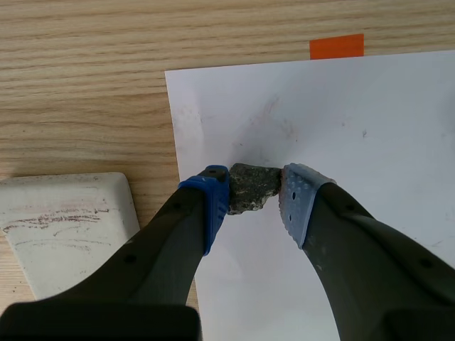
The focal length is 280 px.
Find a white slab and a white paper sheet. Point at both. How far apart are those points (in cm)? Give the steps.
White slab: pixel (65, 227), depth ≈ 12.8 cm
White paper sheet: pixel (355, 142), depth ≈ 11.9 cm
Difference across the image ≈ 13.5 cm
Depth difference = 12.8 − 11.9 = 0.9 cm
Distance = √(difference across the image² + depth difference²) = √(13.5² + 0.9²) = 13.5 cm
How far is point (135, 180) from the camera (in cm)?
13.2
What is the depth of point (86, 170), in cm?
13.1
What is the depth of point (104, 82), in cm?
11.5
